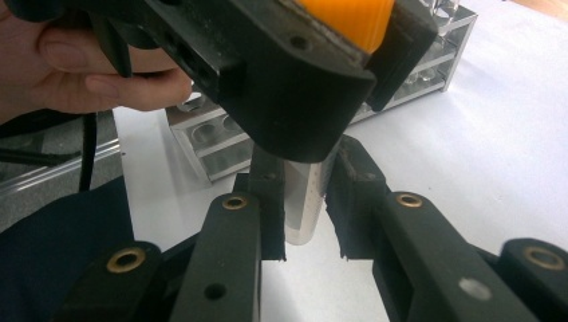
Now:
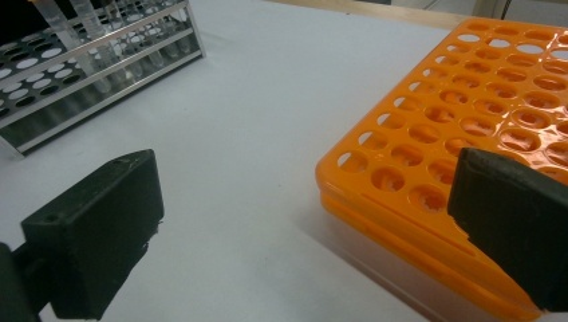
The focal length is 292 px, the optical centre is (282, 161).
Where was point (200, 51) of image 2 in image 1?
[444, 83]
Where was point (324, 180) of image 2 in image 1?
out of view
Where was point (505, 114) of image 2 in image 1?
out of view
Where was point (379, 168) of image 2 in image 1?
out of view
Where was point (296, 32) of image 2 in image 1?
out of view
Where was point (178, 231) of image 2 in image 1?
out of view
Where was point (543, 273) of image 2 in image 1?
on the gripper
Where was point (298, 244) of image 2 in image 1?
out of view
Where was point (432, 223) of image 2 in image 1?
out of view
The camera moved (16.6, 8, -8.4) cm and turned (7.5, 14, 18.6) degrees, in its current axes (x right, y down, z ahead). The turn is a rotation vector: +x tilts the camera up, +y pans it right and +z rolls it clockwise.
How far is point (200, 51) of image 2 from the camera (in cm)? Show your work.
In image 1: (444, 83)
Lens distortion: small
Corrected for the turn = (444, 83) rotated by (-7.5, -14, -18.6) degrees = (335, 96)
Disparity in x = 335 − 200 = 135 px
Pixels from centre = 335 − 282 = 53 px
Depth = (focal length × move right − pixels from centre × move ahead) ÷ disparity = (292 × 16.6 − 53 × (-8.4)) ÷ 135 = (4847.2 − (-445.2)) ÷ 135 = 5292.4 ÷ 135 = 39.2 cm
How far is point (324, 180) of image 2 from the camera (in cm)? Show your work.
In image 1: out of view, so can't triangulate
Depth ≈ 16.8 cm
